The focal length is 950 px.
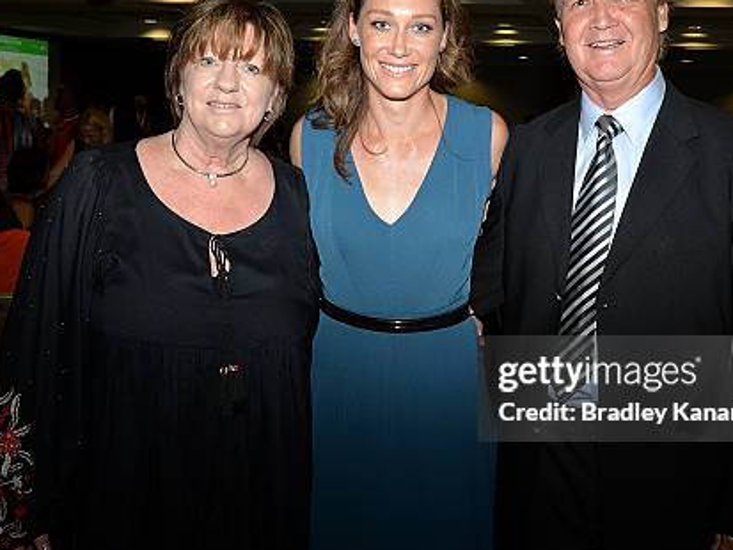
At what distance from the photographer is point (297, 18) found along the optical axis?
1505 centimetres

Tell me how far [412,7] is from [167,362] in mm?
949

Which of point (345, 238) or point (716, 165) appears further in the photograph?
point (345, 238)

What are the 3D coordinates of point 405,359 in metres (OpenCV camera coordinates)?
(0.09, 0.19, 2.13)

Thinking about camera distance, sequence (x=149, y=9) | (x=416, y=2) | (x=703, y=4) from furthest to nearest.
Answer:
(x=149, y=9)
(x=703, y=4)
(x=416, y=2)

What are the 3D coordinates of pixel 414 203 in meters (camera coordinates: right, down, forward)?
(0.11, -0.16, 2.15)

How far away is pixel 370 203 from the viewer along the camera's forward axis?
217 cm

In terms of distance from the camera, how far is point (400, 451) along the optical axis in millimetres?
2181

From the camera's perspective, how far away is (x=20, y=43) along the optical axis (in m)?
18.0

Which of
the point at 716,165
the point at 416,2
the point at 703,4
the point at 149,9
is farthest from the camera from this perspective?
the point at 149,9

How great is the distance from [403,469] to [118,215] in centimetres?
86

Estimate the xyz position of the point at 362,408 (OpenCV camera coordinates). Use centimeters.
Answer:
(-1, 30, 217)

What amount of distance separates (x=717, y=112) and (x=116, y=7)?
14229mm

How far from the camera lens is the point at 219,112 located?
1860 mm

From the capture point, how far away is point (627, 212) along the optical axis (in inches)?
71.6

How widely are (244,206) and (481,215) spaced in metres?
0.56

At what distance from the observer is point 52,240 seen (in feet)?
5.98

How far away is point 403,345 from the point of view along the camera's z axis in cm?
213

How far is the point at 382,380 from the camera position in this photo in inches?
84.1

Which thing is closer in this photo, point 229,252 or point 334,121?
point 229,252

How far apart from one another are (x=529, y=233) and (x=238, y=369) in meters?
0.65

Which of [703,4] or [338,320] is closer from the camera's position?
[338,320]

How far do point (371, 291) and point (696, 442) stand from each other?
748mm
